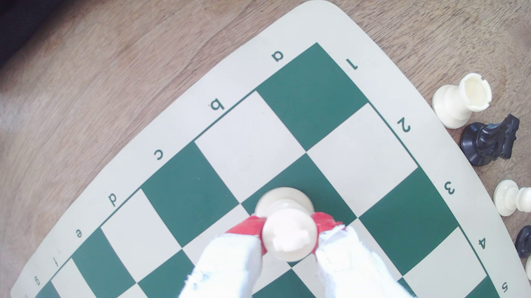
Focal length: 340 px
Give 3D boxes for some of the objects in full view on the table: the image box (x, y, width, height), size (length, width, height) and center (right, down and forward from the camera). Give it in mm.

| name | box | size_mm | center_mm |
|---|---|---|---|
| black chess piece | [460, 113, 59, 53] | [20, 15, 38] | [97, -4, 122] |
| white chess pawn | [432, 73, 60, 56] | [19, 19, 33] | [84, -21, 127] |

